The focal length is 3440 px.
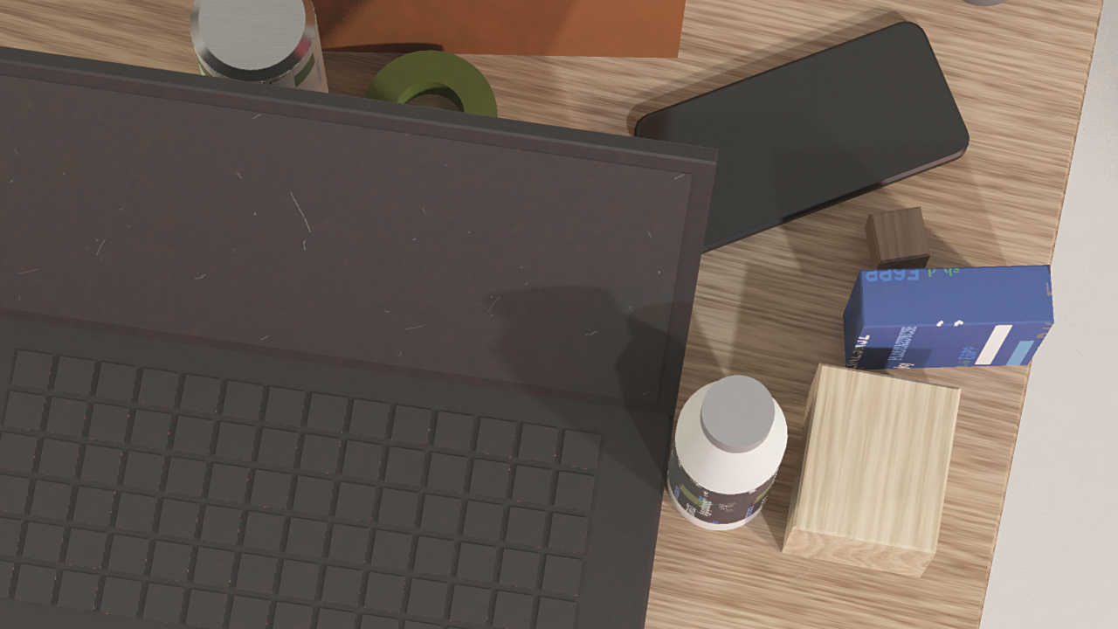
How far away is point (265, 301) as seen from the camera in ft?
4.905

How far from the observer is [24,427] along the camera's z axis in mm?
1524

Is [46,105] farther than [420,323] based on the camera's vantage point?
No

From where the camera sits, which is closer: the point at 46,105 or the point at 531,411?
the point at 46,105

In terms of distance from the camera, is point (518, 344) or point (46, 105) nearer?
point (46, 105)

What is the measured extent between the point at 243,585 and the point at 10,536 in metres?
0.105

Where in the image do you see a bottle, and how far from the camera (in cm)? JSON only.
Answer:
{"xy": [726, 452], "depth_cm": 141.5}

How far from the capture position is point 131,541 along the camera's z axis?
1512 mm

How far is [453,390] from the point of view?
153.2 cm

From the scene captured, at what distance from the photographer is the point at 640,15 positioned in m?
1.527

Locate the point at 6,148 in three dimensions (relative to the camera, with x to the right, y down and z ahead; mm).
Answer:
(-228, -69, 1420)

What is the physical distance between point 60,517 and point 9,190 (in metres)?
0.158

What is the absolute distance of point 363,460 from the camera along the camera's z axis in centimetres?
152.3

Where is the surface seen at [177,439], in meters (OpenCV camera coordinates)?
(-0.169, 0.056, 1.524)

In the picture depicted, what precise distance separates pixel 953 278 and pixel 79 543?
1.311 ft

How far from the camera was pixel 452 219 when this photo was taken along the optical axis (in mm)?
1420

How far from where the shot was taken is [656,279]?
1.438 m

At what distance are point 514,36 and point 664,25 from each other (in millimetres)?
69
